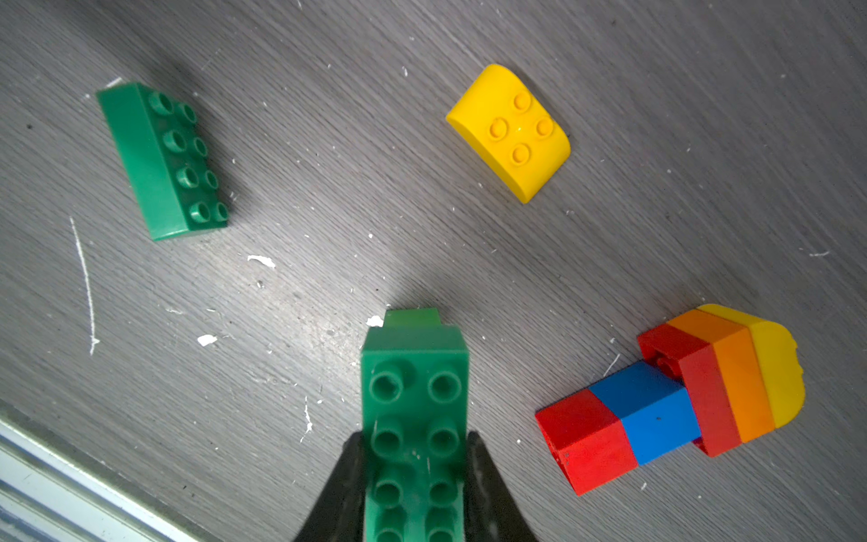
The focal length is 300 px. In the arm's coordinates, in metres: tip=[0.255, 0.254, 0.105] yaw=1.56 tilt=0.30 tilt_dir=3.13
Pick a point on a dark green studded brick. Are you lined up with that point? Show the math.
Dark green studded brick: pixel (151, 123)
Spot straight below the gripper: (421, 446)
Offset right in the picture ≈ -0.120 m
Offset up in the picture ≈ 0.105 m
Picture right, in the arm's axes = (cos(yaw), sin(yaw)) = (cos(1.56), sin(1.56)) = (0.011, 1.000)
Picture up, in the arm's axes = (-sin(yaw), cos(yaw)) = (-1.000, 0.011)
Move = offset right · picture right + offset up · picture up = -0.120 · (0.011, 1.000) + 0.105 · (-1.000, 0.011) = (-0.106, -0.119) m
New position = tip + move = (0.255, 0.254) + (-0.106, -0.119) = (0.149, 0.135) m
Distance to move = √((-0.106)² + (-0.119)²) = 0.159 m
Lined up (within 0.02 m)? 0.159 ≥ 0.02, so no
